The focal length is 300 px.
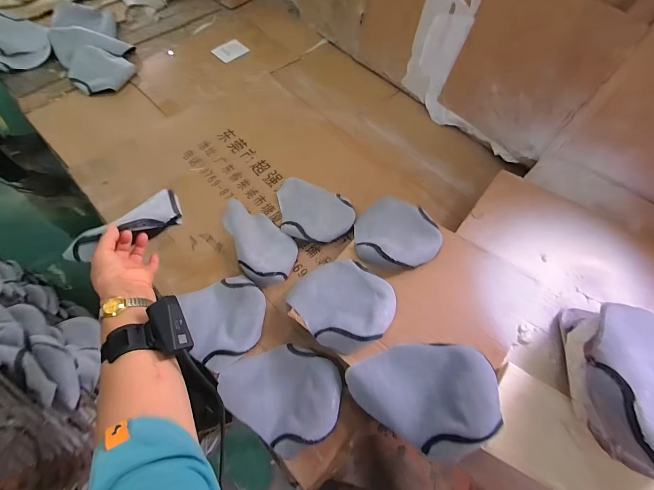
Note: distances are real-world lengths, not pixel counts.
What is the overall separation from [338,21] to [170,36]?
2.438ft

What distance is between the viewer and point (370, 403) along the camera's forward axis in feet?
2.040

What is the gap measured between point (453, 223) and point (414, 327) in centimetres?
37.5

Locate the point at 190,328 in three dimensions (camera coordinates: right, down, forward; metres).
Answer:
(-0.343, 0.210, 0.764)

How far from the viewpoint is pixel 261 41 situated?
4.455ft

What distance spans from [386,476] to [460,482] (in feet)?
0.885

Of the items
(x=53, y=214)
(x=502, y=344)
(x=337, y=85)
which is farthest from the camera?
(x=53, y=214)

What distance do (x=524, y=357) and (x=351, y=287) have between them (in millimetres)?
390

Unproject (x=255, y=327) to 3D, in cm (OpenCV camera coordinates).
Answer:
(-17.7, 20.2, 74.5)

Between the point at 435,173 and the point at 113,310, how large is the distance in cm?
97.1

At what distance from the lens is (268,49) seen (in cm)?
133.7

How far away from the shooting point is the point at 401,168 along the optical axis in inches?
41.30

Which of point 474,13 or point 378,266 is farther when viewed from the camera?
point 474,13

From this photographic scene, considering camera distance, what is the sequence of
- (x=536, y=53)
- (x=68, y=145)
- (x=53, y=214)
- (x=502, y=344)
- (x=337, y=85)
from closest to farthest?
(x=502, y=344), (x=536, y=53), (x=68, y=145), (x=337, y=85), (x=53, y=214)

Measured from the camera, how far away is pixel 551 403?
55.4cm

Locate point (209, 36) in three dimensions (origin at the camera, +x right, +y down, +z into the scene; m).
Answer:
(-0.513, -0.914, 1.326)

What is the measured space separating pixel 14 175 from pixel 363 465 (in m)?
2.234

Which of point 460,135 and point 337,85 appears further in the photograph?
point 337,85

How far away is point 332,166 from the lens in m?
1.061

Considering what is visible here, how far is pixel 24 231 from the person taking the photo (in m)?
1.656

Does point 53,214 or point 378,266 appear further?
point 53,214

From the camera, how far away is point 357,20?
1.234m

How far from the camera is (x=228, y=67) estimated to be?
1255mm
